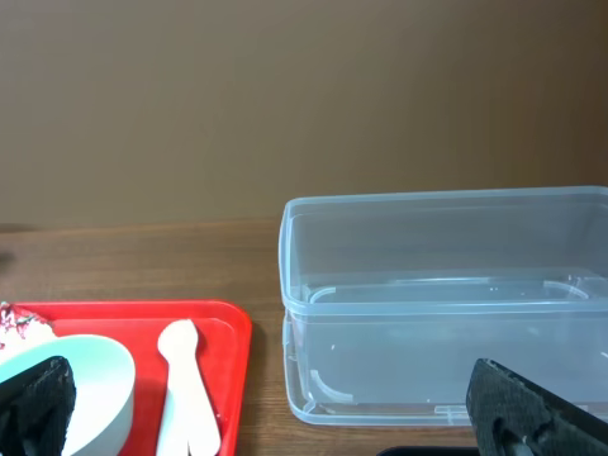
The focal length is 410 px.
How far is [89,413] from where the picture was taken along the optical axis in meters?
0.298

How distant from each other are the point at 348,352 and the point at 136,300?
10.21 inches

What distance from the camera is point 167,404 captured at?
0.977 feet

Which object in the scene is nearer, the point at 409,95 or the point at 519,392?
the point at 519,392

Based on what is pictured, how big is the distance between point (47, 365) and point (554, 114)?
0.663 metres

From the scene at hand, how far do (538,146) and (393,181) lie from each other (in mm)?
207

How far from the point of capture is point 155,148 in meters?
0.570

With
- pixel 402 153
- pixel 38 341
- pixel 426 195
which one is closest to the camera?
pixel 38 341

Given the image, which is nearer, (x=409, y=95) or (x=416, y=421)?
(x=416, y=421)

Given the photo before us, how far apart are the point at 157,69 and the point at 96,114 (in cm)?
10.9

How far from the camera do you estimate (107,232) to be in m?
0.594

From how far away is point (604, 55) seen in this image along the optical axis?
0.547 metres

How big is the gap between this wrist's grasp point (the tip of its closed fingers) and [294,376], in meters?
0.248

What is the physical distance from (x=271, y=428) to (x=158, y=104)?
0.434 meters

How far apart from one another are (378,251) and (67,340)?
11.89 inches

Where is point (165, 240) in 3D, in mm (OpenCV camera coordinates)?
(-196, 17, 567)

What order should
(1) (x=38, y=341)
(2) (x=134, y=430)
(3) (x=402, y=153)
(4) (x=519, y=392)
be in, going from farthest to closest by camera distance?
(3) (x=402, y=153), (1) (x=38, y=341), (2) (x=134, y=430), (4) (x=519, y=392)

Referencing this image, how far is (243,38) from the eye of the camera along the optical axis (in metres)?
0.510

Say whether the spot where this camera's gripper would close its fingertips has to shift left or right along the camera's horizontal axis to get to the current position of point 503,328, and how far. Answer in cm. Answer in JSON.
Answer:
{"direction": "right", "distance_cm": 13.8}

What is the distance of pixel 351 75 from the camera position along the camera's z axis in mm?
541

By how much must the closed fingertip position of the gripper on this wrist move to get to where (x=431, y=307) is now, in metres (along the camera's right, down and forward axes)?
(0.089, 0.017, 0.178)

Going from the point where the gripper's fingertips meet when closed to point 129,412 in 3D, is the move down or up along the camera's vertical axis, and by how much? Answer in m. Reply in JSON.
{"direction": "down", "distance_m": 0.090}

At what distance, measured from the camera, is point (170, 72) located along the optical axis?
1.715 ft

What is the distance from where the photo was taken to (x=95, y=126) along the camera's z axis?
1.798 ft

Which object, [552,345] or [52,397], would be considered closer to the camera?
[52,397]

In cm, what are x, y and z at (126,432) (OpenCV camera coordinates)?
(-12.0, 13.8, 26.7)

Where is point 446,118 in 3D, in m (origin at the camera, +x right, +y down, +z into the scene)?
(0.194, -0.150, 0.577)
